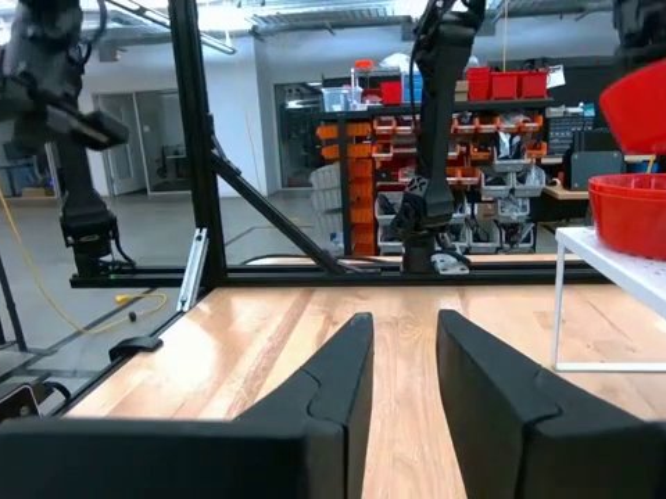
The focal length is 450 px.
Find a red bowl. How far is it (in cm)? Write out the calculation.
Position in the image: (658, 229)
Edge pixels: (660, 258), (664, 200)
Apparent size = √((664 - 660)² + (258 - 200)²) = 58 px
Actual size ≈ 4.3 cm
Distance = focal length × actual size / apparent size = 450 × 4.3 / 58 = 33.4 cm
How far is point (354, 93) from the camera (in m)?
2.83
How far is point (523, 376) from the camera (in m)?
0.07
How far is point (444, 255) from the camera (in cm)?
80.7
